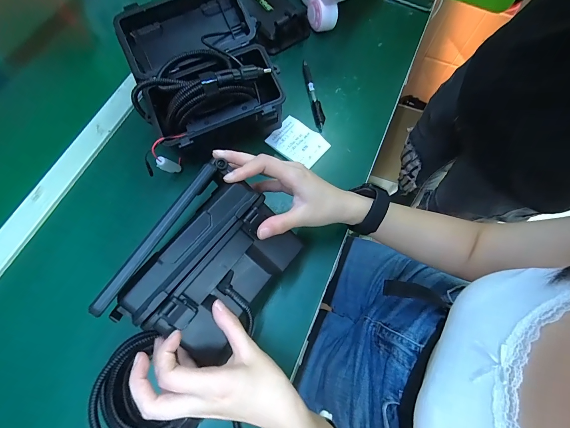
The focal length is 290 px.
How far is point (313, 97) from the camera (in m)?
0.494
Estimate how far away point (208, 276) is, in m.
0.273
